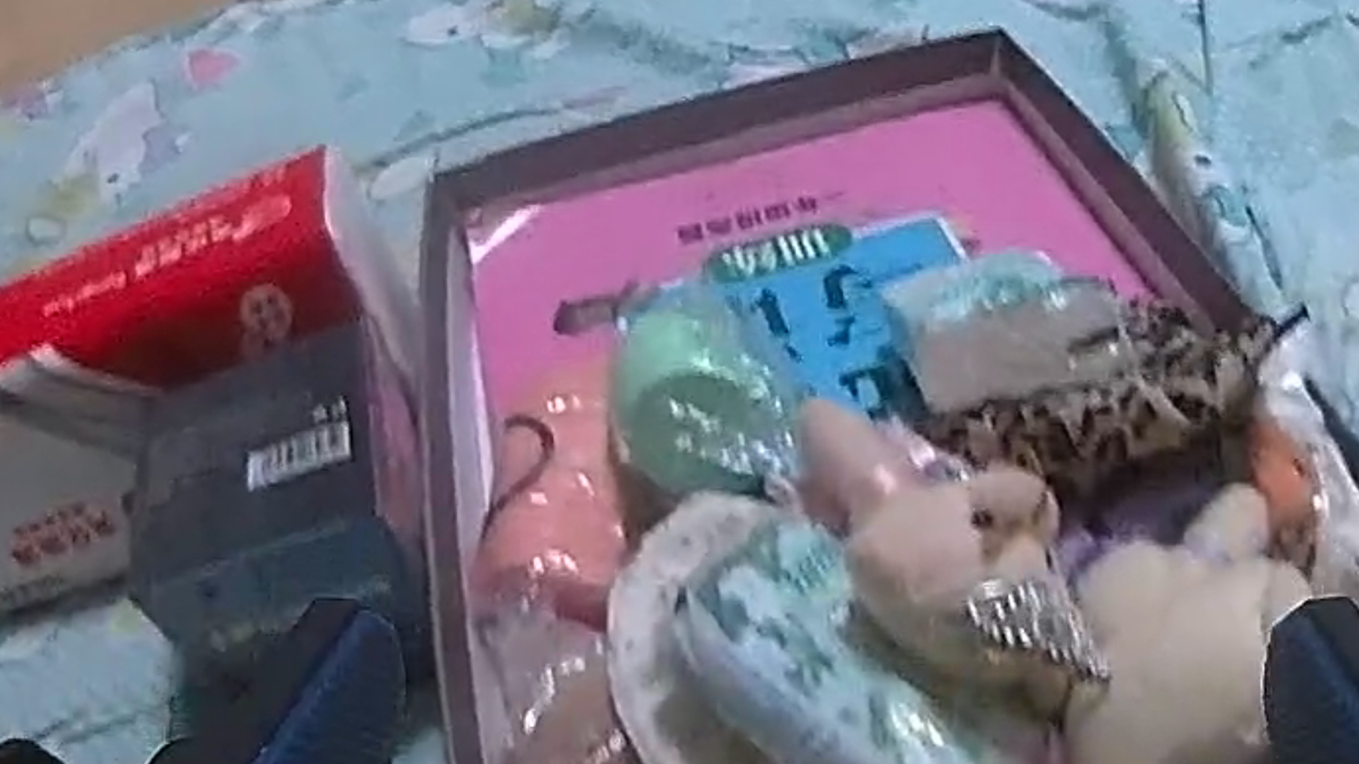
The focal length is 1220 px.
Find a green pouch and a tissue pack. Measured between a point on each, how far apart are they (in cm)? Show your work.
Green pouch: pixel (702, 400), depth ~ 30.3 cm
Tissue pack: pixel (849, 686), depth ~ 21.9 cm
Gap across the image ~ 5.8 cm
Depth gap = 30.3 - 21.9 = 8.4 cm
Total distance = sqrt(gap across the image**2 + depth gap**2) = sqrt(5.8**2 + 8.4**2) = 10.2 cm
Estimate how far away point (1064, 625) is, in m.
0.21
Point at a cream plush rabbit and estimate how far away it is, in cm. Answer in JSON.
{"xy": [968, 528], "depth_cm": 23.0}
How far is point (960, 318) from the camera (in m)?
0.29
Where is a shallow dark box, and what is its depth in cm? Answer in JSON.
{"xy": [461, 501], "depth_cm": 32.6}
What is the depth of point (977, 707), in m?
0.23
